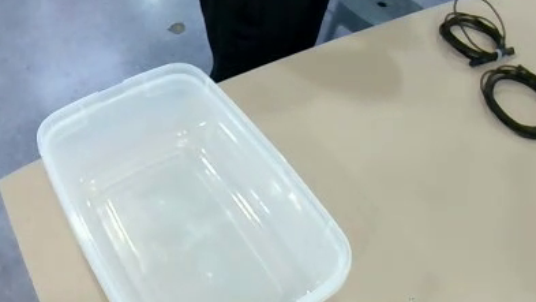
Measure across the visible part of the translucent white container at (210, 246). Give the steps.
Real size ≈ 21.2 cm
Edges: (93, 269), (276, 151)
Apparent size = √((276 − 93)² + (269 − 151)²) = 218 px
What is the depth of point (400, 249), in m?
0.575
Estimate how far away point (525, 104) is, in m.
0.732
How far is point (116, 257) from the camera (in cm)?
54.7
